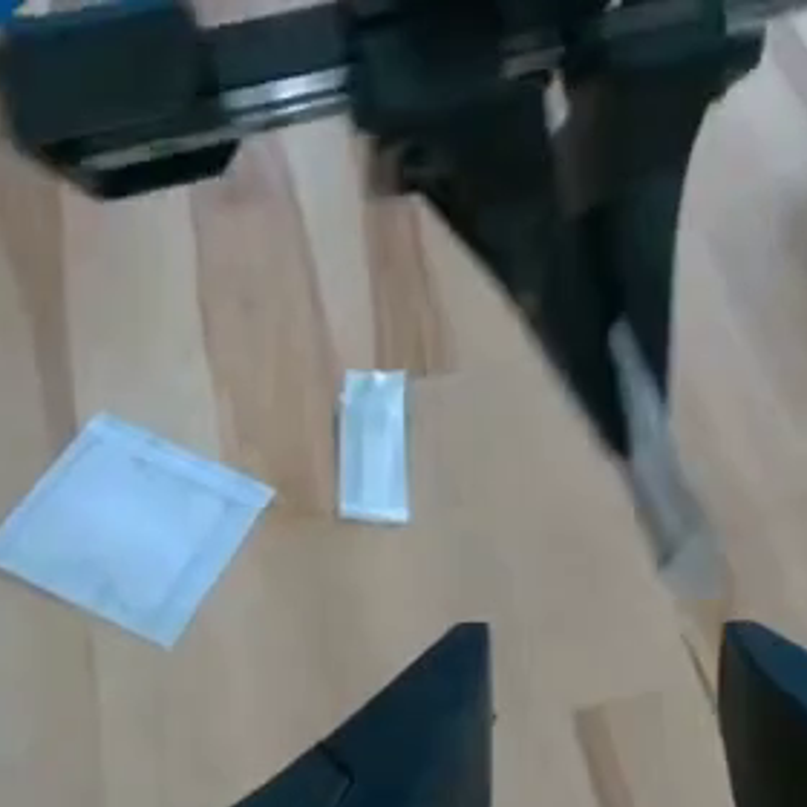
- In the camera image, the small white packet at (373, 404) is absent from which side of the plain white square: left or right? Return JSON.
- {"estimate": "left"}
- Knock the small white packet at (373, 404) into the plain white square: which way does the plain white square go on camera, left or right? Return JSON.
- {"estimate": "left"}
